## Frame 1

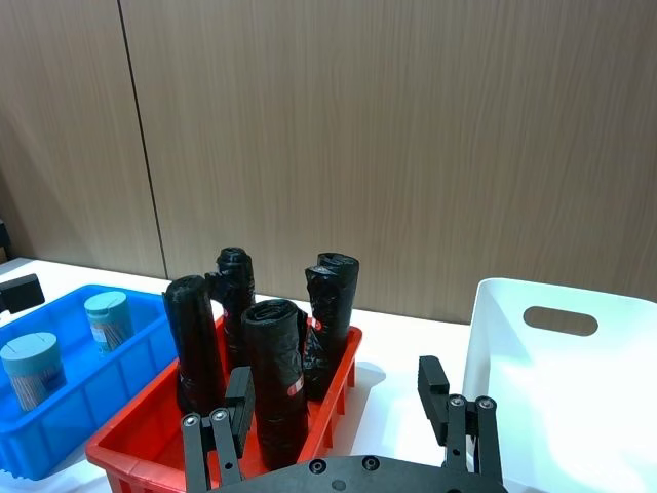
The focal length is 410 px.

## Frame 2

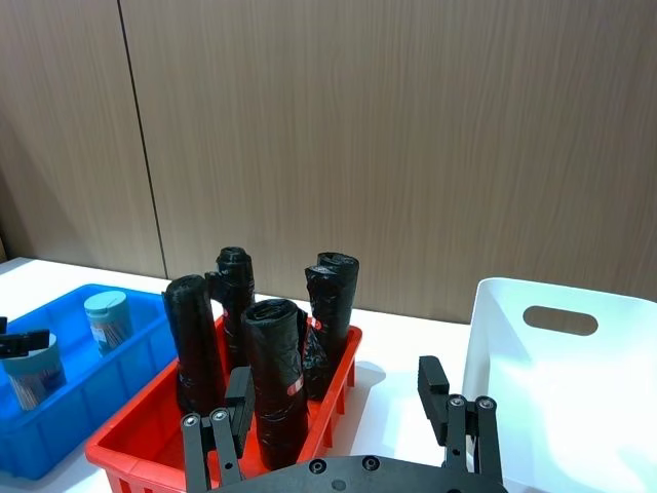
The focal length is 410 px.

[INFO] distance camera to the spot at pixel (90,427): 41 cm
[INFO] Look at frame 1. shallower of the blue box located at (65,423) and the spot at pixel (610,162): the blue box located at (65,423)
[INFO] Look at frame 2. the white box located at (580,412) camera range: 43 cm
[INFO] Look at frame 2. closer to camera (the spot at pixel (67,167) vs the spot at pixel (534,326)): the spot at pixel (534,326)
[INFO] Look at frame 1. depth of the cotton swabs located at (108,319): 50 cm
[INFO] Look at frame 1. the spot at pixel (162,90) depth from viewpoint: 62 cm
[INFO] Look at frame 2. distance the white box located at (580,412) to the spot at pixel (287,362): 33 cm
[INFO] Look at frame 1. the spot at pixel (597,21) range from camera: 42 cm
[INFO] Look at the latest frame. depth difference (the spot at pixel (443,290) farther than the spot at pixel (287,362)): 27 cm
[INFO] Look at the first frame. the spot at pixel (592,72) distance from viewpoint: 44 cm
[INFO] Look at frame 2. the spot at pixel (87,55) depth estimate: 63 cm
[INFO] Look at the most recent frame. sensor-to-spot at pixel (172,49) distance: 59 cm
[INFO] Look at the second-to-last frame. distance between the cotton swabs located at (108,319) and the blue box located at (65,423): 14 cm
